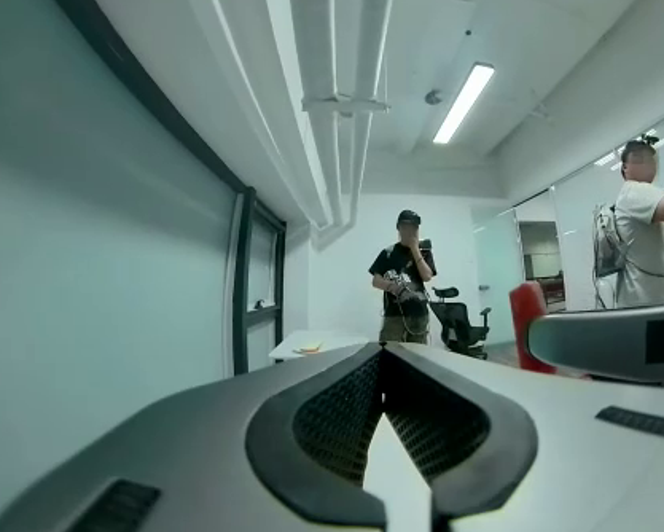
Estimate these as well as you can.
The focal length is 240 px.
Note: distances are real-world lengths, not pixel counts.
The estimated distance from the point at (193, 109) to the point at (266, 343) is 2.0 m.
The point at (266, 343) has a depth from the camera of 2.3 m.
The point at (503, 96) sits deeper in the scene than the point at (193, 109), by 1.3 m.
The point at (308, 287) appears at a camera distance of 2.5 m.
Of the two, the point at (416, 164) and the point at (575, 289), the one nearest the camera is the point at (575, 289).
